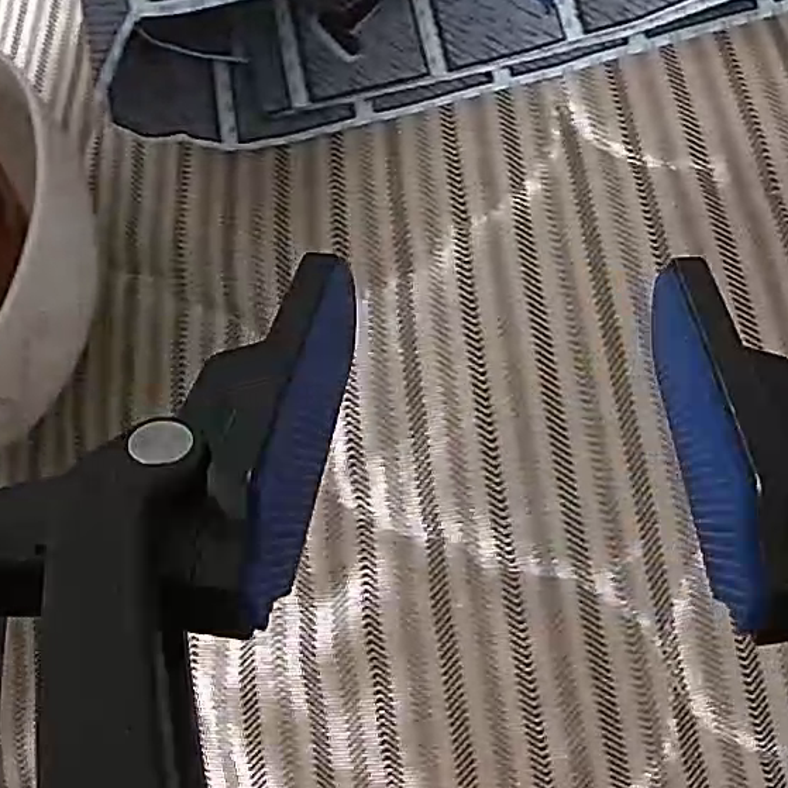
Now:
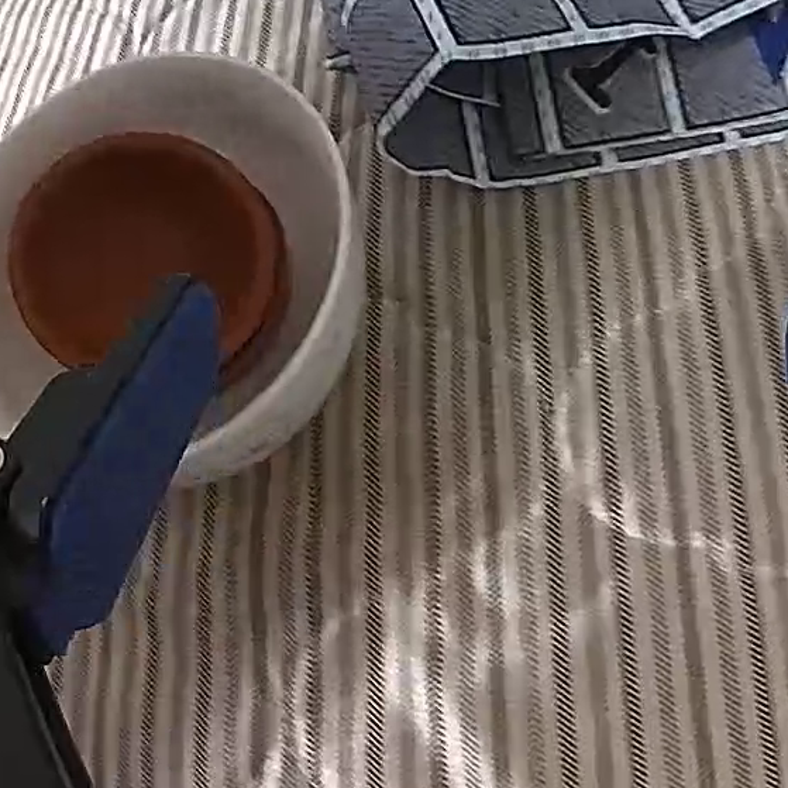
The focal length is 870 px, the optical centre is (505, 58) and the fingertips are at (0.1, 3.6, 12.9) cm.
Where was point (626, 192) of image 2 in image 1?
[382, 145]
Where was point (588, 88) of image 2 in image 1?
[337, 34]
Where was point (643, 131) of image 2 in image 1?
[400, 77]
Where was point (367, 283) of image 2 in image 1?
[116, 258]
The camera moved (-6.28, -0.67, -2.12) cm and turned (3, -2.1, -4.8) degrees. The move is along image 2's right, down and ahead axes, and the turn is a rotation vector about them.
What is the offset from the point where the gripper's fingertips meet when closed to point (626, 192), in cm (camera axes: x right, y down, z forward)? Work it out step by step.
Match in image 1: (382, 145)
Lens distortion: small
Without the rotation = (382, 145) rotated by (-3, 2.1, 4.8) degrees = (405, 181)
Parallax in x = 405 - 626 = -221 px
Pixels from centre = 405 - 505 = -100 px
Depth = (focal length * move right - pixels from centre * move ahead) / parallax = (870 * (-6.28) - (-100) * (-2.12)) / (-221) = (-5463.6 - 212) / (-221) = -5675.6 / (-221) = 25.7 cm
Right of the camera = (x - centre x) * depth / focal length = (626 - 505) * 25.7 / 870 = 3.6 cm
Down from the camera = (y - centre y) * depth / focal length = (192 - 58) * 25.7 / 870 = 4.0 cm
Offset = (right, down, depth) - fingertips = (3.6, 4.0, 25.7) - (0.1, 3.6, 12.9) = (3.5, 0.4, 12.8) cm
Between the fingers? no
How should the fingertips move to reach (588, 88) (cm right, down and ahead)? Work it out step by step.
Match in image 1: (337, 34)
Lens distortion: small
Without the rotation = (337, 34) rotated by (-3, 2.1, 4.8) degrees = (371, 67)
Parallax in x = 371 - 588 = -217 px
Pixels from centre = 371 - 505 = -134 px
Depth = (focal length * move right - pixels from centre * move ahead) / parallax = (870 * (-6.28) - (-134) * (-2.12)) / (-217) = (-5463.6 - 284.08) / (-217) = -5747.68 / (-217) = 26.5 cm
Right of the camera = (x - centre x) * depth / focal length = (588 - 505) * 26.5 / 870 = 2.5 cm
Down from the camera = (y - centre y) * depth / focal length = (88 - 58) * 26.5 / 870 = 0.9 cm
Offset = (right, down, depth) - fingertips = (2.5, 0.9, 26.5) - (0.1, 3.6, 12.9) = (2.4, -2.7, 13.6) cm
Between the fingers? no
